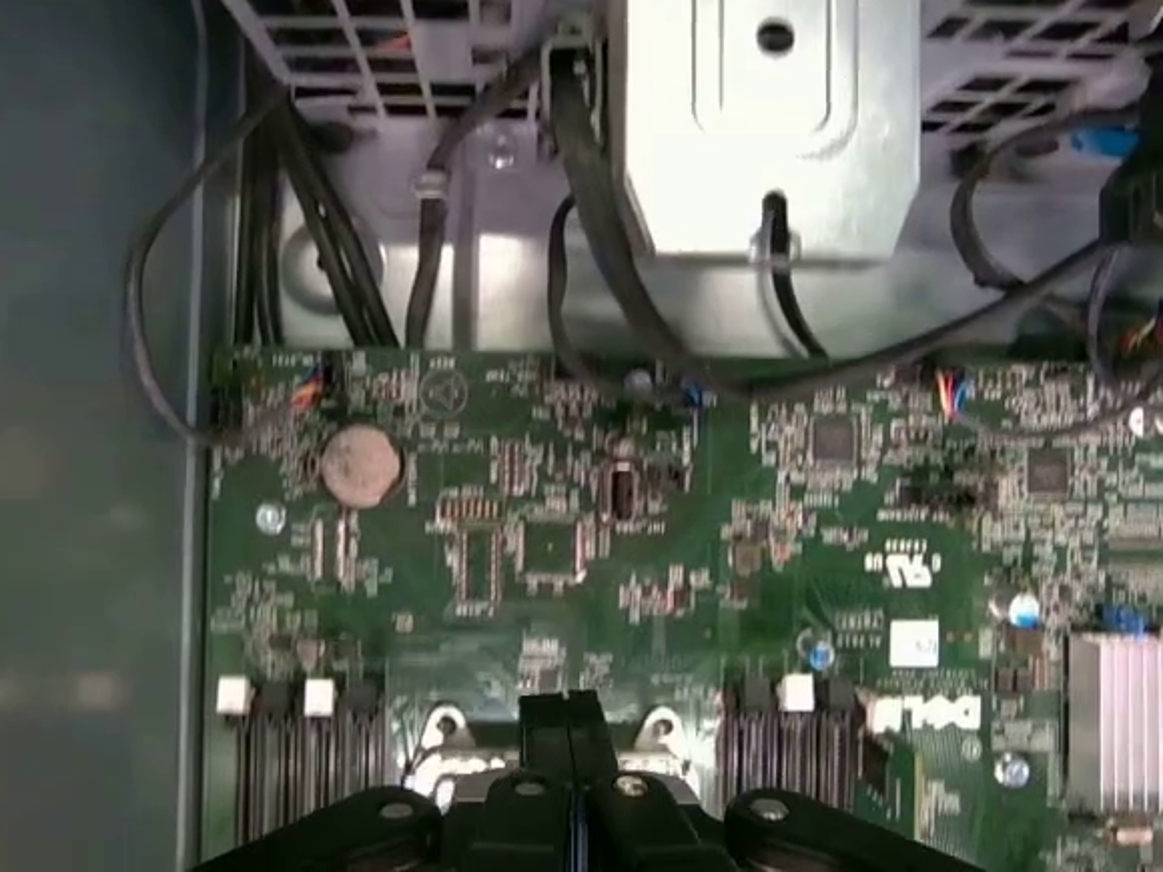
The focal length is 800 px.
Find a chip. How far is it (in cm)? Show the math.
Pixel: (1049, 472)
Edge pixels: (1049, 448), (1049, 498)
Apparent size = 498 - 448 = 50 px
Real size ≈ 1.3 cm
Distance = focal length * real size / apparent size = 800 * 1.3 / 50 = 20.8 cm
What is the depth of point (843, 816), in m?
0.102
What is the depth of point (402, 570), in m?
0.206
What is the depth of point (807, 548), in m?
0.208
